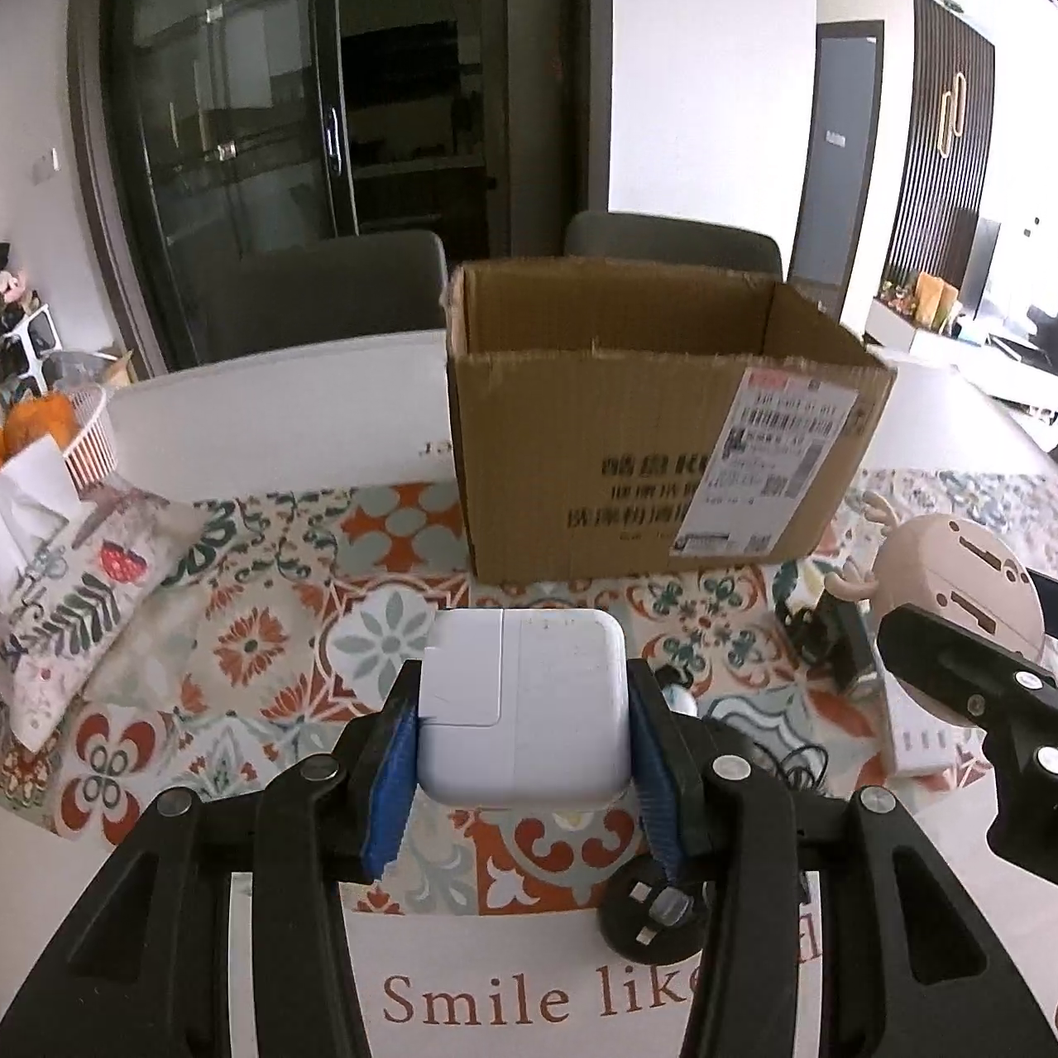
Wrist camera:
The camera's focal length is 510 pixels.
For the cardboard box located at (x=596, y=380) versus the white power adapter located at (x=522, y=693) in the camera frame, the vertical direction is up.
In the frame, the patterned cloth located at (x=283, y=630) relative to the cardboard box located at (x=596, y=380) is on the left.
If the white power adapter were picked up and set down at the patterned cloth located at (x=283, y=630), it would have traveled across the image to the left.
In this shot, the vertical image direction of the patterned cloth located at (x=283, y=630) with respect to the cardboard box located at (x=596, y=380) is down.
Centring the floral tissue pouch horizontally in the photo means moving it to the right.
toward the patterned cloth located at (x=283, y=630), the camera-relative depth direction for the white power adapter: farther
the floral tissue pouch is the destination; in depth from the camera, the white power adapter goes farther
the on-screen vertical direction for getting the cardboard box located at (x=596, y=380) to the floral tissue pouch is down
